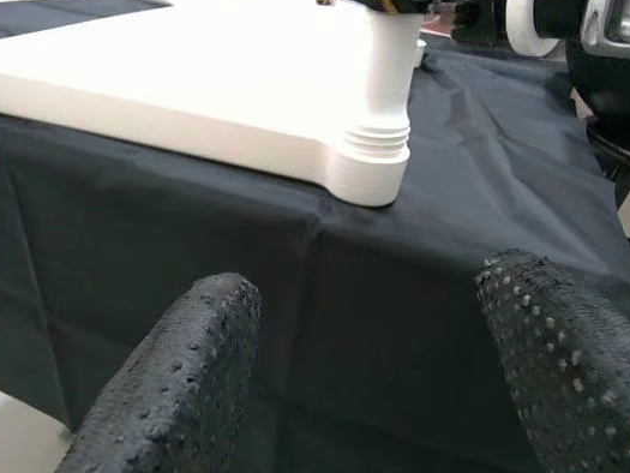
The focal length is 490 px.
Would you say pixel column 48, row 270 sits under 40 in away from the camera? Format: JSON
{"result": true}
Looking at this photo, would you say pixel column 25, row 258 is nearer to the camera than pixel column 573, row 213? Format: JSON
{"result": false}
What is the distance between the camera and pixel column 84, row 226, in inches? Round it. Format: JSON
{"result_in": 16}
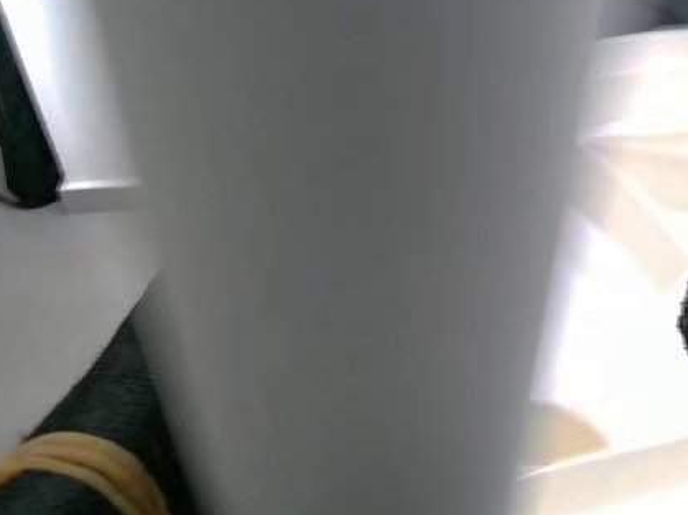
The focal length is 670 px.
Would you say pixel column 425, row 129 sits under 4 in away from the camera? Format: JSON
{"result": true}
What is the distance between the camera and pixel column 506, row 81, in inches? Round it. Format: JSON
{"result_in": 2}
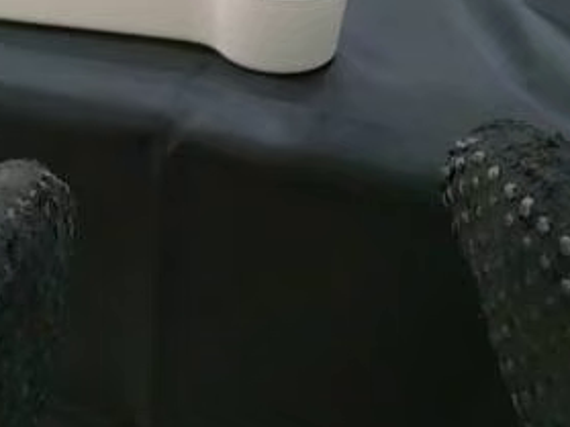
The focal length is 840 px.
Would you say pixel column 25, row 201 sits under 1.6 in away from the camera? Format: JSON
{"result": false}
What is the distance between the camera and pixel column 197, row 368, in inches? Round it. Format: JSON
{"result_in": 15}
